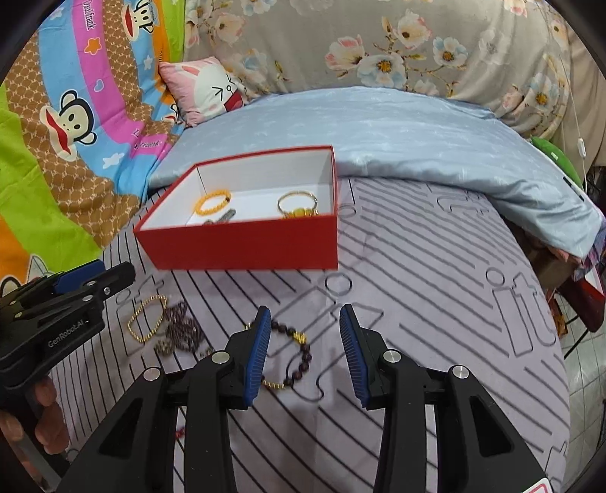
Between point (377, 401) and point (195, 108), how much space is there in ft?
3.38

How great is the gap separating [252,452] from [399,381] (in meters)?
0.13

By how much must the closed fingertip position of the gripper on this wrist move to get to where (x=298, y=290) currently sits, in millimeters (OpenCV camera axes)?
(-6, -3, 91)

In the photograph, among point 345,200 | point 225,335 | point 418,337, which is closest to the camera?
point 418,337

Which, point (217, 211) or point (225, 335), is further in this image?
point (217, 211)

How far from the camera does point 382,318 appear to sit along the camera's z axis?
0.19 meters

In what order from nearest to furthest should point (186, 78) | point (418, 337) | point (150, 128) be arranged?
point (418, 337) → point (150, 128) → point (186, 78)

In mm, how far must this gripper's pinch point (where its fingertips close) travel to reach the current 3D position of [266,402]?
82

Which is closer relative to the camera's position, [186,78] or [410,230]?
[410,230]

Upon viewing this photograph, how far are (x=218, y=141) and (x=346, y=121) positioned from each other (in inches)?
12.97

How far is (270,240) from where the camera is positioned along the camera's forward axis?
21.1 cm

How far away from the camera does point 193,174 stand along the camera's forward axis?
1.118 ft

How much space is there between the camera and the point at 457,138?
442 mm

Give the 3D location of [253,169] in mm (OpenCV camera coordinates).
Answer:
(-80, -136, 350)

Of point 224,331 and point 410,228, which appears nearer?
point 224,331

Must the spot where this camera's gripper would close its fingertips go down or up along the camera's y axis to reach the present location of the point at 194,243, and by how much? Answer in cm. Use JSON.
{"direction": "up", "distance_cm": 4.8}

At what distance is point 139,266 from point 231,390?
294mm

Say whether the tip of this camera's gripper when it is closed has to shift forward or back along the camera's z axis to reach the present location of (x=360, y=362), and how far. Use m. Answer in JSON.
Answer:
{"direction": "back", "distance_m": 0.052}

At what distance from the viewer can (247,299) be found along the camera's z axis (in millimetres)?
219

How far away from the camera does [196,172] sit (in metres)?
0.35

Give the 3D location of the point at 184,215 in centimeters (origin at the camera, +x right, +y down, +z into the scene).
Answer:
(-18.5, -6.1, 32.5)

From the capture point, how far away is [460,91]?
699 mm

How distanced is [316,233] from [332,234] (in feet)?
0.05

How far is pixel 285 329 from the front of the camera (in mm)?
191

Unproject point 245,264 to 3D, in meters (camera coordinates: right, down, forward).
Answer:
(-0.060, 0.010, 0.238)

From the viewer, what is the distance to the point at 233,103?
879 millimetres

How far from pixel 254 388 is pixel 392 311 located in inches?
5.95
